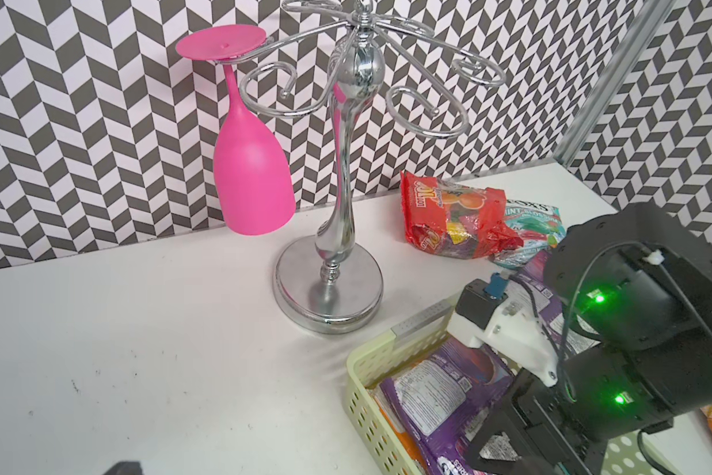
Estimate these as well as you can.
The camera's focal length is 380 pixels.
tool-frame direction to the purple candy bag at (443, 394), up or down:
down
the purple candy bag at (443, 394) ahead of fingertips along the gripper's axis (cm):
22
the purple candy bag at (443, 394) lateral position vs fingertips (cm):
13 right
